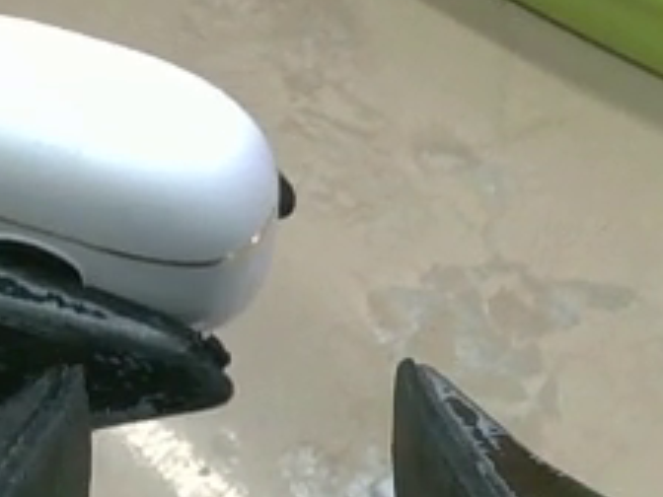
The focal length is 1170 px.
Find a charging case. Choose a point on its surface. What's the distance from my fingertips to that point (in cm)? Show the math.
Where the fingertips would meet: pixel (237, 389), depth ~ 14.9 cm
Charging case: pixel (57, 149), depth ~ 13.4 cm
Ahead = object depth - fingertip depth = 13.4 - 14.9 = -1.5 cm
Right of the fingertips ~ -2.0 cm
Down from the fingertips ~ -2.9 cm
Total distance = sqrt(ahead**2 + right**2 + down**2) = sqrt((-1.5)**2 + (-2.0)**2 + (-2.9)**2) = 3.8 cm
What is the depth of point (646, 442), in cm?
47.6
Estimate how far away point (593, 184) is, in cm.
54.0
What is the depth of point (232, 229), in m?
0.138
